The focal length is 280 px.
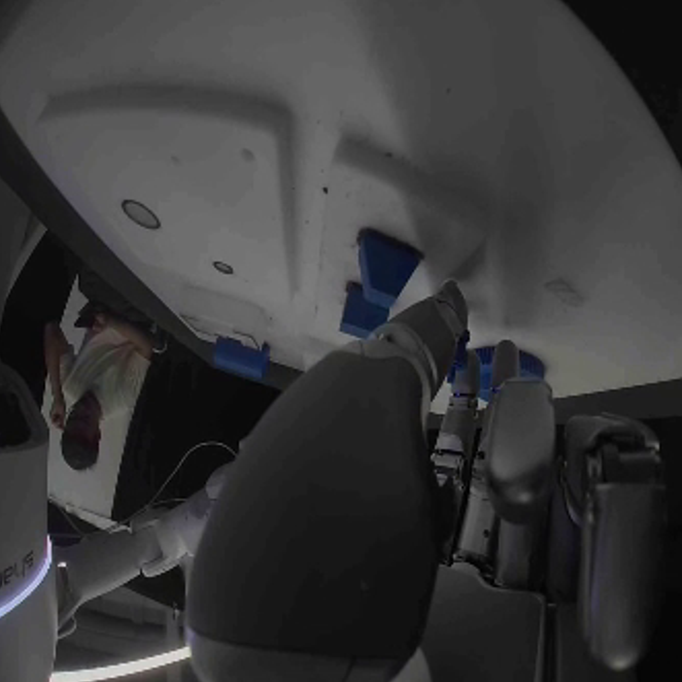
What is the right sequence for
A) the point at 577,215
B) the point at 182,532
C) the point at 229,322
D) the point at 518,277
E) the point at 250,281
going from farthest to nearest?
1. the point at 182,532
2. the point at 229,322
3. the point at 250,281
4. the point at 518,277
5. the point at 577,215

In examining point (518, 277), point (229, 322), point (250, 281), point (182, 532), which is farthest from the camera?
point (182, 532)

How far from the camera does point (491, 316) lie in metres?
0.133

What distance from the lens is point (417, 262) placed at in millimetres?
100

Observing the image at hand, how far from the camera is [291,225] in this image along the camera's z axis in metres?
0.119

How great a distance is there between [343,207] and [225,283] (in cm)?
12.8

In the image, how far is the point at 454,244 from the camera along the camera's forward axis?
8.9cm

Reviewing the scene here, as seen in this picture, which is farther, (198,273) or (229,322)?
(229,322)

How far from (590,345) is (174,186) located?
0.212 meters

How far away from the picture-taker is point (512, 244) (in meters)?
0.089

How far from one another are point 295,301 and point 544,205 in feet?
0.523

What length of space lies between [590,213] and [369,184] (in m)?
0.070

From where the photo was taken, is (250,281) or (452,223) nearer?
(452,223)

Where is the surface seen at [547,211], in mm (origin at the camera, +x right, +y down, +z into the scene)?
(63, -37, 71)

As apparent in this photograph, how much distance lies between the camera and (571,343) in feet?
0.400

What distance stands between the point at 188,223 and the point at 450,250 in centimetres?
11.8

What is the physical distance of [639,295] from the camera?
0.072m

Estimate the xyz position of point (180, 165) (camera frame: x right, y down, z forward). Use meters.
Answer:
(-0.060, -0.052, 0.091)

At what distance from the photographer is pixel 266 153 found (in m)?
0.080

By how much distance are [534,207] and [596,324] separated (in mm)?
74

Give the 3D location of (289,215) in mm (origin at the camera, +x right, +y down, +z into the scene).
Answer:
(-22, -41, 112)

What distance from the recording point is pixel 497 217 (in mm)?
83

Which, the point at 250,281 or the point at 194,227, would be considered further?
the point at 250,281
